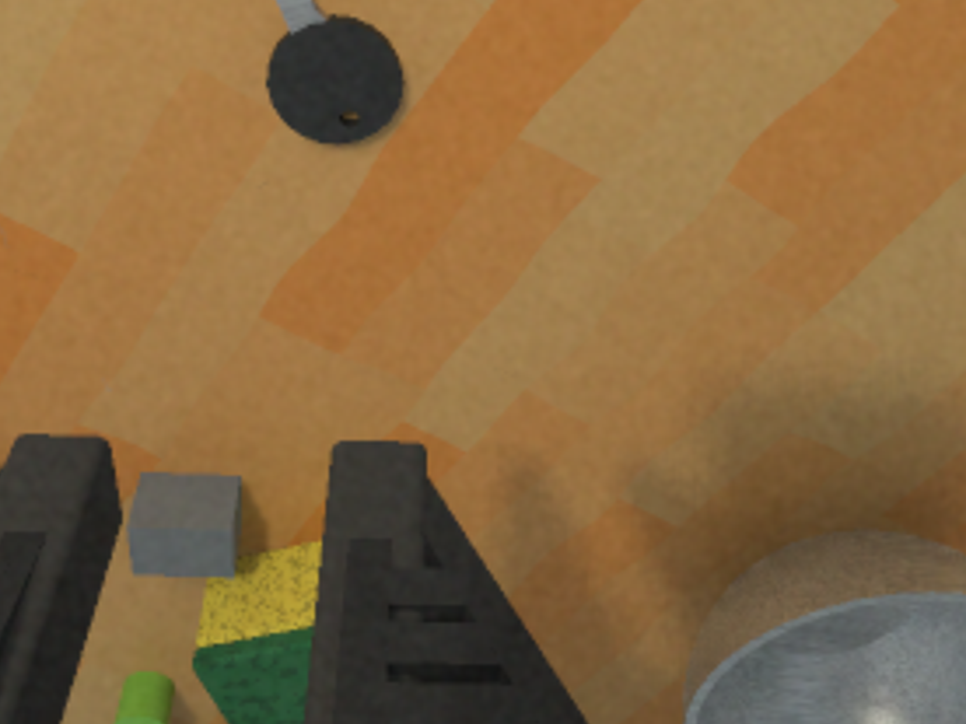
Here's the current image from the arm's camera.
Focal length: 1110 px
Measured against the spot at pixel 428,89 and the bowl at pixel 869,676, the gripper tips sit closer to the spot at pixel 428,89.
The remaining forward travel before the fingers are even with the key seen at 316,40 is 14 cm.
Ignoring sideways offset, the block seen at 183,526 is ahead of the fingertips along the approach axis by 12 cm.
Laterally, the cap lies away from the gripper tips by 7 cm to the left.
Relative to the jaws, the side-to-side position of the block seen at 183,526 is 4 cm to the left.
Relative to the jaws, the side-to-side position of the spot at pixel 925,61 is 12 cm to the right.
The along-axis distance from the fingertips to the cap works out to 13 cm.
